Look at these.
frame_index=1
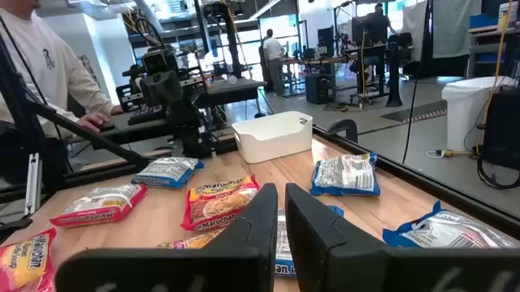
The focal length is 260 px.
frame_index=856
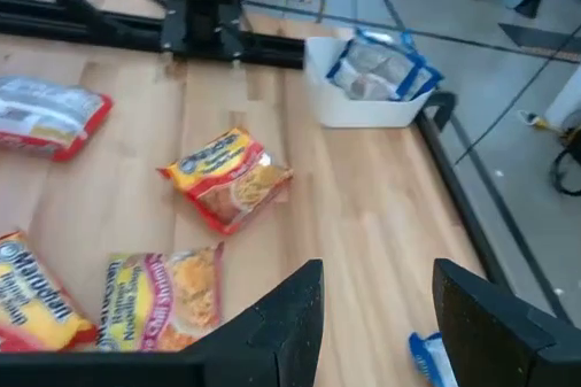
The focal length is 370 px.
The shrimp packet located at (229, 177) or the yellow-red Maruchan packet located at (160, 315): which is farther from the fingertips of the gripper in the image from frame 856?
The shrimp packet

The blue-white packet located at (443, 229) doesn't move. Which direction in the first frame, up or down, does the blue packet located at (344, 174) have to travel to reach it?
Down

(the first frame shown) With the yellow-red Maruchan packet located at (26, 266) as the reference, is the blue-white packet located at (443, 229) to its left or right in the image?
Right

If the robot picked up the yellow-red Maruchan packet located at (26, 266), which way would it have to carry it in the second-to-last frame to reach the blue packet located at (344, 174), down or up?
Up

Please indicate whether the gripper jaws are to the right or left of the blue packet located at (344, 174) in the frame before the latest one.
Left

